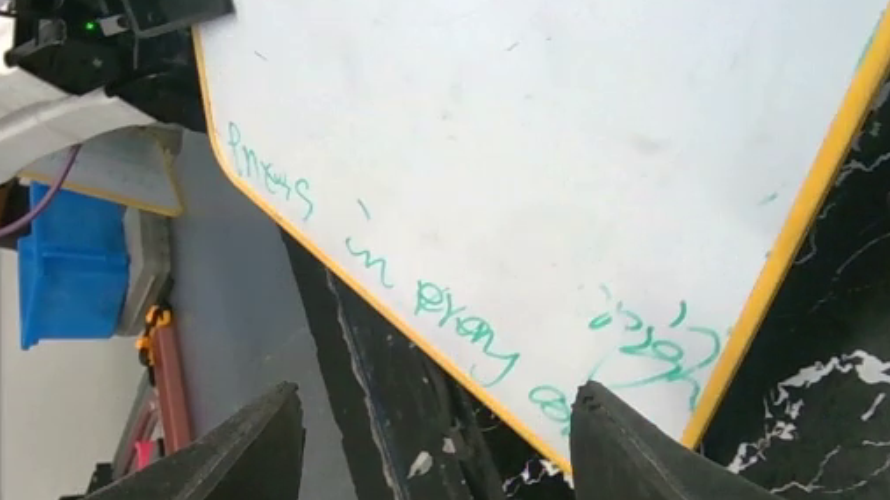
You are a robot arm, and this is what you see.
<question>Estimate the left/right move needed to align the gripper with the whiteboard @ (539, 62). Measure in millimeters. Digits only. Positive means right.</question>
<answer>36</answer>
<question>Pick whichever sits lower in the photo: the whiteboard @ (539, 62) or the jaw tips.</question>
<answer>the jaw tips</answer>
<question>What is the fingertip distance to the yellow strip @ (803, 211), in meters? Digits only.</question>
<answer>0.122</answer>
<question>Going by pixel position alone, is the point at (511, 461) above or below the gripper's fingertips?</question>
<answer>below</answer>
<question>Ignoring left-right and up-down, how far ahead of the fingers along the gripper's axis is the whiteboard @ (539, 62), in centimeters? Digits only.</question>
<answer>14.5</answer>
